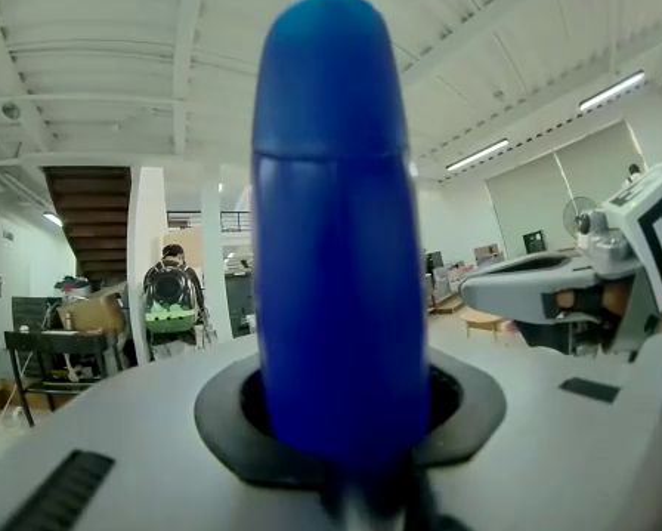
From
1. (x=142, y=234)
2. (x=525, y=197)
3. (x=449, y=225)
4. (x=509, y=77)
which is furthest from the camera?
(x=449, y=225)

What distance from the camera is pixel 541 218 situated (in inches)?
136.34

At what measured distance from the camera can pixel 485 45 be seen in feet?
3.720

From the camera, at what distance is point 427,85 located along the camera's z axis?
1735mm

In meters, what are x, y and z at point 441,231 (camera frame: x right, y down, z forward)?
(2.870, -0.813, 5.366)

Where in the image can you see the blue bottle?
[328,218]

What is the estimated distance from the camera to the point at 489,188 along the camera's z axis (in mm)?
4183

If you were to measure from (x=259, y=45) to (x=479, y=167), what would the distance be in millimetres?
5076

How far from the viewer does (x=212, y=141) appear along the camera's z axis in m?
2.274

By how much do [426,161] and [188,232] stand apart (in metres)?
4.470

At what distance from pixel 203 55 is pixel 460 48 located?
2094 millimetres

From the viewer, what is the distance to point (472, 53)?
1262 millimetres

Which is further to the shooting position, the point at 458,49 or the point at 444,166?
the point at 444,166

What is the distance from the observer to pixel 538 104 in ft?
5.824

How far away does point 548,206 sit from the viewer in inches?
128.67

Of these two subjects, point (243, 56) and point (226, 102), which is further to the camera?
point (226, 102)

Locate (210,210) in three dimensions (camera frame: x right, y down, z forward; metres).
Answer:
(-1.376, -0.574, 2.327)

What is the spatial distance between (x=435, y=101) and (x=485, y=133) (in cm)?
127.3
